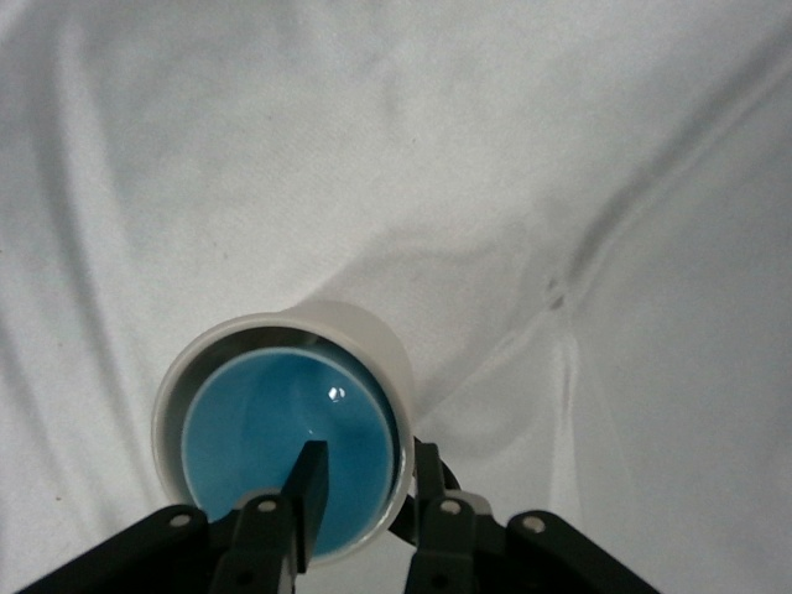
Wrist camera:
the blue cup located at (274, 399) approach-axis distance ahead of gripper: 3.4 cm
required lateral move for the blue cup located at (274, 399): Left
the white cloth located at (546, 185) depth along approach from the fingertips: 7.7 cm
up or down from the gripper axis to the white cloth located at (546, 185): Up
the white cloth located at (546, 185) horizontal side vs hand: Right
